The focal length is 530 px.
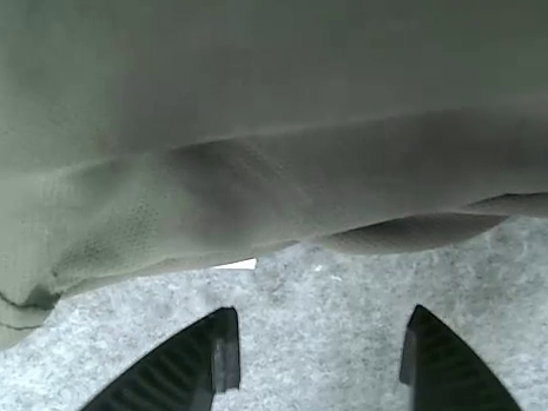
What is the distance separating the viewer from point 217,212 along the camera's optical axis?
13.3 centimetres

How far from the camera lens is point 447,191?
13.9cm

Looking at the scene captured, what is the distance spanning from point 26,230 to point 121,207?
0.026 m

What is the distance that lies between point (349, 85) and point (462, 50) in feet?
0.088

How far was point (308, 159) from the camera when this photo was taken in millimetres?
132

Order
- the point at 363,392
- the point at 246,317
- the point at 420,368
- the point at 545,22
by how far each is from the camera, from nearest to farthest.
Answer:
the point at 420,368 → the point at 545,22 → the point at 246,317 → the point at 363,392

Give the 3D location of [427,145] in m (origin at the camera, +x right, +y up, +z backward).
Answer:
(0.038, 0.015, -0.134)

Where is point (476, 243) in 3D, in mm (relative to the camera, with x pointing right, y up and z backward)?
(64, -12, -168)

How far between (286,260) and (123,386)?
74 mm

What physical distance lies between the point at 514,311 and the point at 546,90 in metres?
0.092

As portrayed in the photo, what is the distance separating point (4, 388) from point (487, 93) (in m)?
0.181

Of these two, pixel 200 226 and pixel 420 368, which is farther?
pixel 200 226

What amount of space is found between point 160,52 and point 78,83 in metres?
0.020

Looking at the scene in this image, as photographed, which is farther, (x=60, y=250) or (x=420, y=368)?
(x=60, y=250)

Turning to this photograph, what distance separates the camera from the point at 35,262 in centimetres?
14.1

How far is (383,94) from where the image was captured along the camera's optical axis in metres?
0.128

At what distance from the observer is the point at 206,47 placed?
0.393 feet

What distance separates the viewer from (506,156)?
13.7cm

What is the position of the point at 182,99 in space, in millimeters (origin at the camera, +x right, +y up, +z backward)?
(-21, 25, -125)

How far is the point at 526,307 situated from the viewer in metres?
0.191

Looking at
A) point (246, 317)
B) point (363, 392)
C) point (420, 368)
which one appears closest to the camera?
point (420, 368)

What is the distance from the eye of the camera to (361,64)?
0.408ft

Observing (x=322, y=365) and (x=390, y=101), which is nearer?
(x=390, y=101)
